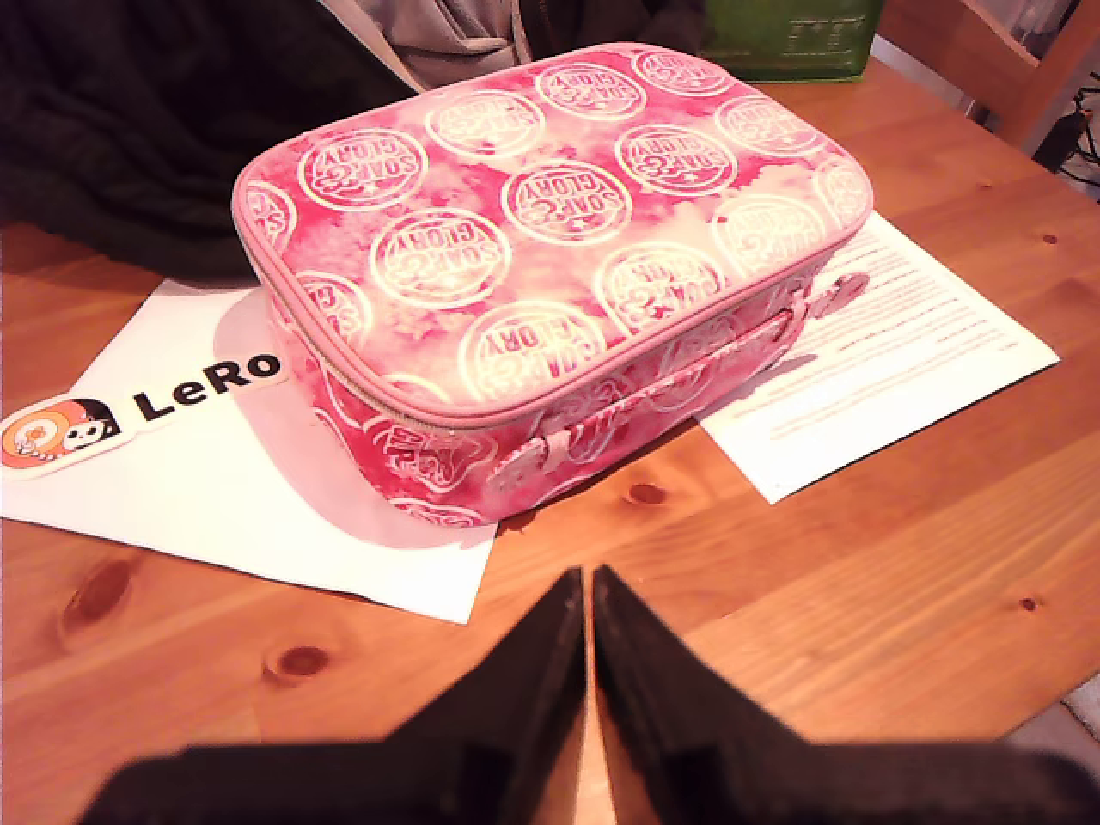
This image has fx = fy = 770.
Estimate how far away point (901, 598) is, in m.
0.310
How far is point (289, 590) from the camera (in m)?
0.303
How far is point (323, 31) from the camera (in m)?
0.443
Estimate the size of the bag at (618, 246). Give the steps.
Actual size ≈ 24.9 cm
Endpoints: (291, 366), (851, 161)
Size in the image = √((851 - 291)² + (366 - 161)²) = 596 px
